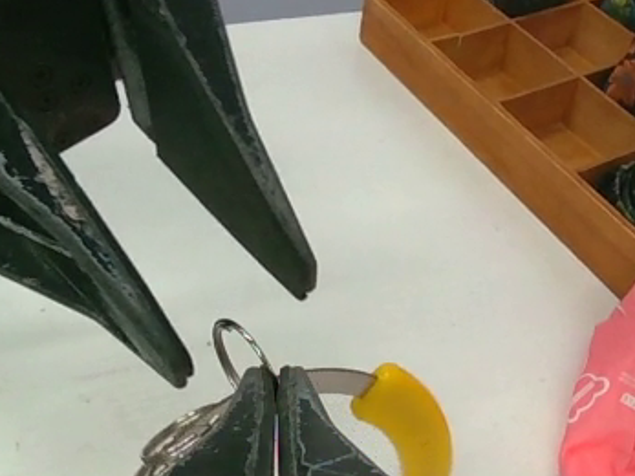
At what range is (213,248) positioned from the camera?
48.3 cm

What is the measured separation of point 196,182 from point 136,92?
27 mm

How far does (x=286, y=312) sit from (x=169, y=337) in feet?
1.007

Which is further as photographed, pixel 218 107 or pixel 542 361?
pixel 542 361

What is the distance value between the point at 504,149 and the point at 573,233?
8.2cm

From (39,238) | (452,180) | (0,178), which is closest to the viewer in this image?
(0,178)

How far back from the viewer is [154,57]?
6.31 inches

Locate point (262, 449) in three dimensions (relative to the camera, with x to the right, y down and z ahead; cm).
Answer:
(-0.8, 2.9, 9.6)

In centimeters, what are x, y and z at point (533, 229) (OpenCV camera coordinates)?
(15.4, -0.5, 51.9)

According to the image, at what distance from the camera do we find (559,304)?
0.474 meters

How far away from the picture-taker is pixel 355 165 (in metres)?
0.550

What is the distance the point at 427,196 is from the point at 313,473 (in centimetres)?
45.8

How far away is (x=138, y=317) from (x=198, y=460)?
5.7 cm

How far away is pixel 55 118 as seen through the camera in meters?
0.185

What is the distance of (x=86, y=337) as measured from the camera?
1.403 ft

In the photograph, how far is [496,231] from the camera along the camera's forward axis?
0.515 metres

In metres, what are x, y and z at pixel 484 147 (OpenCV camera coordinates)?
(0.126, -0.068, 0.557)

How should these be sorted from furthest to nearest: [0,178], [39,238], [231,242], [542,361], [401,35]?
[401,35]
[231,242]
[542,361]
[39,238]
[0,178]

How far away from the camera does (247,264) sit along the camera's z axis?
47.6 cm

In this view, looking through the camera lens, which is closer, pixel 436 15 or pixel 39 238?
pixel 39 238

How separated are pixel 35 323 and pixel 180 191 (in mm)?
142

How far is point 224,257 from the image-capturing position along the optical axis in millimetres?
478

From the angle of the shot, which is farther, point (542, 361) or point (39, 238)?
point (542, 361)
